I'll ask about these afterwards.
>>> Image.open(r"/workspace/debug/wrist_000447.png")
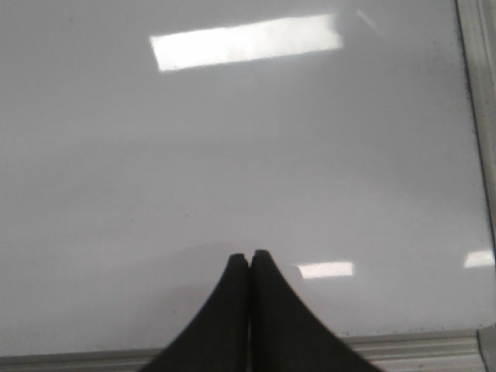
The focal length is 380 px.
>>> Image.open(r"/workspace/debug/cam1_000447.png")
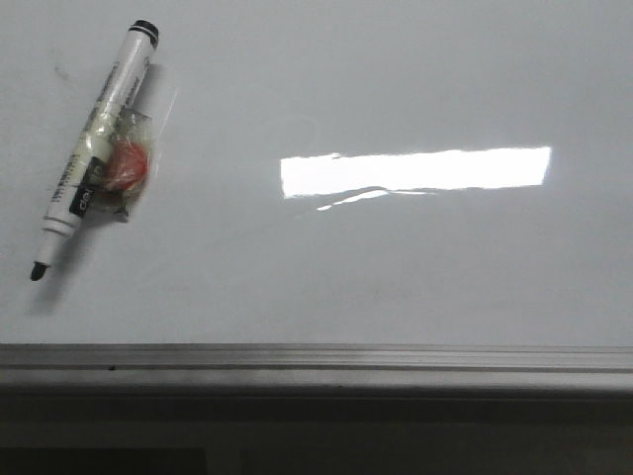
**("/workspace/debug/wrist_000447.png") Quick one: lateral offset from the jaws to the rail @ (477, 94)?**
11.1 cm to the right

